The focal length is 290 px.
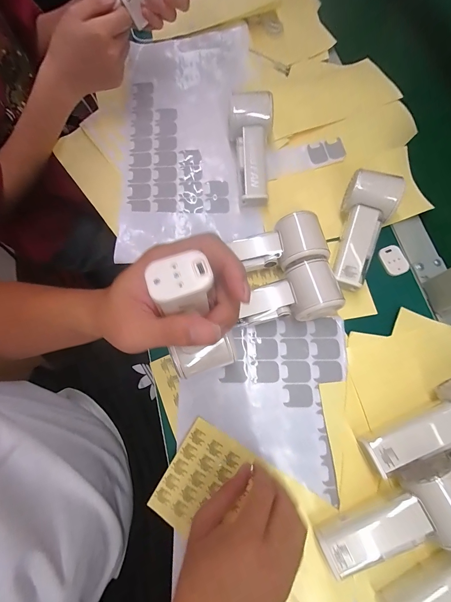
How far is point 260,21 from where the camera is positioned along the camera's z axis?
0.480m

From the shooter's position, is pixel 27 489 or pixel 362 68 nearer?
pixel 27 489

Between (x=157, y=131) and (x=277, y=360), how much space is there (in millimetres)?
377

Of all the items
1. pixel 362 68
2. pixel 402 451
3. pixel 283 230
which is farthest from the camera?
pixel 362 68

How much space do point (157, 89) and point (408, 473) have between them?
601mm

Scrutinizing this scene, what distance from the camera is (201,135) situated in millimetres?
431

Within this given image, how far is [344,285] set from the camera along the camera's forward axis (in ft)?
1.185

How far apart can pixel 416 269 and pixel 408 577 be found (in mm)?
326

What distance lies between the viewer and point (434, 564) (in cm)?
27.2

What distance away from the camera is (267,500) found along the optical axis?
9.76 inches

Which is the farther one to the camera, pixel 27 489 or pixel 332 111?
pixel 332 111

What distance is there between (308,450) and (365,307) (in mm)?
180

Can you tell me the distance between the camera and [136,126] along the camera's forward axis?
0.441 meters

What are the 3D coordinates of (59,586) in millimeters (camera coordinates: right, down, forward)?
(-138, 238, 242)

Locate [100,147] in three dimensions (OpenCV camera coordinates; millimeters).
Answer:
(-189, -233, 438)

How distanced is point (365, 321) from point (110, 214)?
1.215 feet

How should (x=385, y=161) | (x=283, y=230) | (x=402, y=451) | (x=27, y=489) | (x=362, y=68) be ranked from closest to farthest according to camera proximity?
(x=27, y=489), (x=402, y=451), (x=283, y=230), (x=385, y=161), (x=362, y=68)

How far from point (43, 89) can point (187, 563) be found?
0.530 m

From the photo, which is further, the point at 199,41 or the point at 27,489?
the point at 199,41

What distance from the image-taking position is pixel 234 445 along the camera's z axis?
0.320 m

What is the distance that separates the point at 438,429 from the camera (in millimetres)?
289

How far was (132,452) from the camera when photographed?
48.6 centimetres

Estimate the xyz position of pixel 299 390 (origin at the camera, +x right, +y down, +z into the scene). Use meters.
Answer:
(0.085, 0.103, 0.334)
